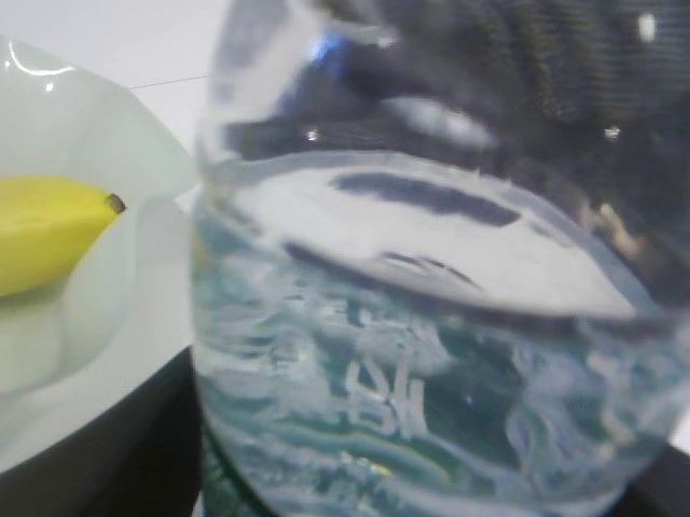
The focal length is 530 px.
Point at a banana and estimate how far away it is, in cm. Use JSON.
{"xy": [54, 215], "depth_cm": 15.7}
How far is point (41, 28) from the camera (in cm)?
37.5
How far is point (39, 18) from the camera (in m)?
0.386
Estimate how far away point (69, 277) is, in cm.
17.0
